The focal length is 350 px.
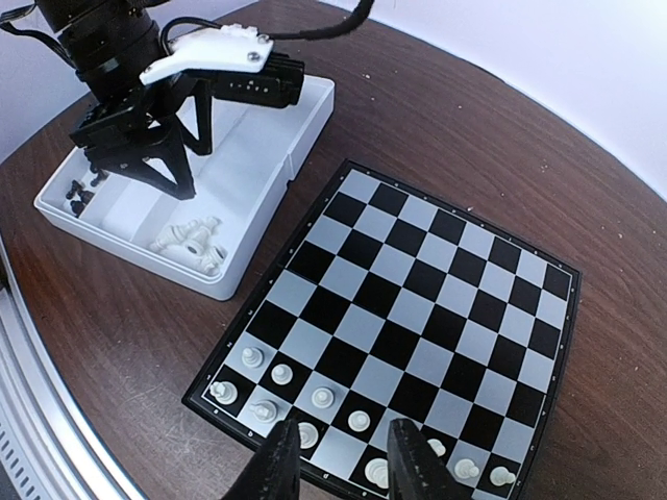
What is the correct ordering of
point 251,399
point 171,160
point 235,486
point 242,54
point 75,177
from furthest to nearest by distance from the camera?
point 75,177
point 251,399
point 171,160
point 242,54
point 235,486

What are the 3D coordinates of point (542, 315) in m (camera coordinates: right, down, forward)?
(0.189, 0.063, 0.287)

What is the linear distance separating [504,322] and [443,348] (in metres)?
0.064

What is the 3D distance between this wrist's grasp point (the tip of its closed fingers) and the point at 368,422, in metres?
0.164

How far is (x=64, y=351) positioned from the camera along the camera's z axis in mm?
262

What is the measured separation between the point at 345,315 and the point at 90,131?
22.8 cm

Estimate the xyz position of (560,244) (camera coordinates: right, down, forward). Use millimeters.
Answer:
(249, -3, 345)

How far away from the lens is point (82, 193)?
0.337 m

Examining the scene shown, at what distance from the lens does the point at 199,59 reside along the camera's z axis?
0.551ft

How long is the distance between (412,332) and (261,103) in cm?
20.4

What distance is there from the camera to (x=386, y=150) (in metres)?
0.395

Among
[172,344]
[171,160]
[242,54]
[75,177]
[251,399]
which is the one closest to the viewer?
[242,54]

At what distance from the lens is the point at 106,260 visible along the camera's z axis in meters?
0.312

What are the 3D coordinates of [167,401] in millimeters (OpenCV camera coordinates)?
(-143, 129, 252)

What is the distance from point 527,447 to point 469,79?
1.641ft

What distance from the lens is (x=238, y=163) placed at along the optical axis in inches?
14.69

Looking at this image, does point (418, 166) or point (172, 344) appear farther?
point (418, 166)

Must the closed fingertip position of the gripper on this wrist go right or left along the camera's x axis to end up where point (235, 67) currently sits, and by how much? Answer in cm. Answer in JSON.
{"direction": "left", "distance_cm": 5.9}

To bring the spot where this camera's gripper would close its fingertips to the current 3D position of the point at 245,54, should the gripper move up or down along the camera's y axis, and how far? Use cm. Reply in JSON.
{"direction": "up", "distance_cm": 16.3}

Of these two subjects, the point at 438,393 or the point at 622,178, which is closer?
the point at 438,393

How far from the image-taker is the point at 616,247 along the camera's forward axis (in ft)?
1.140

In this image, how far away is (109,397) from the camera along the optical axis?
0.248 meters

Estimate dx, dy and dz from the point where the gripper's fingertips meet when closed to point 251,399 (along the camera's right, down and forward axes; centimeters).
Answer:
(-6.7, 6.0, 15.3)

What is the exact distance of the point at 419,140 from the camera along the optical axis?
40.7 centimetres

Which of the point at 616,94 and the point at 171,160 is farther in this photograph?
the point at 616,94

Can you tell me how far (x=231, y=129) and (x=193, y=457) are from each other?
0.353 meters

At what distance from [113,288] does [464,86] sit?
529 mm
